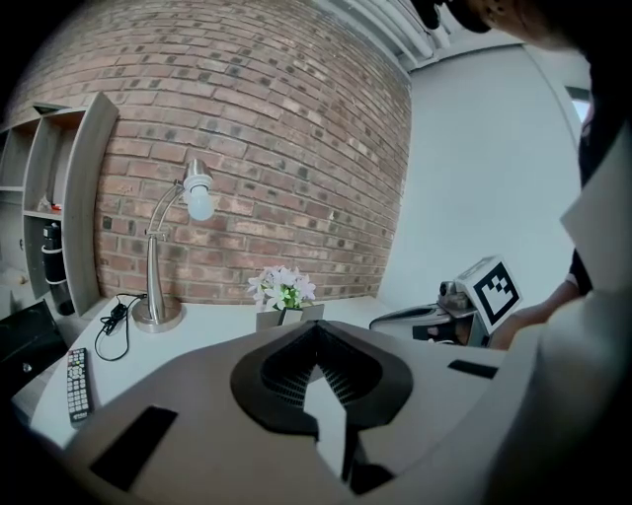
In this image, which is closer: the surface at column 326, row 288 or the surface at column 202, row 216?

the surface at column 202, row 216

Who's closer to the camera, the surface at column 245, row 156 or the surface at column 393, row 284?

the surface at column 245, row 156

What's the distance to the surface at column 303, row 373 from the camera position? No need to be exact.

84 millimetres

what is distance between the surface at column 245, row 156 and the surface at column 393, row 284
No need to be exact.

1007 millimetres

